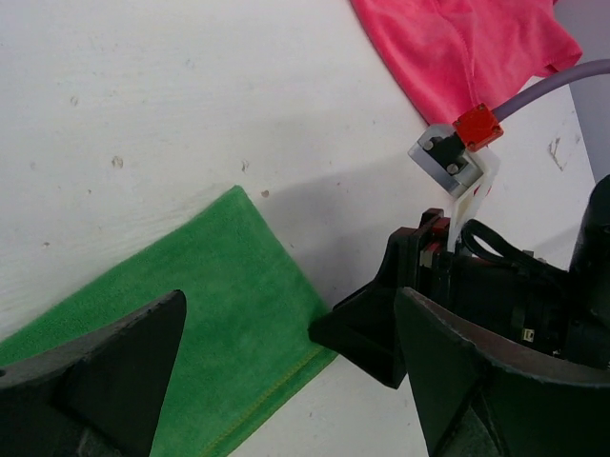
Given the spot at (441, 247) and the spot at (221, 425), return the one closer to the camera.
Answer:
The spot at (441, 247).
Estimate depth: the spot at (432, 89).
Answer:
It's about 385 mm away.
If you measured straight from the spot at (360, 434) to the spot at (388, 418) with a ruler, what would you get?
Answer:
Somewhere around 32 mm.
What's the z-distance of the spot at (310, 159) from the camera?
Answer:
323 mm from the camera.
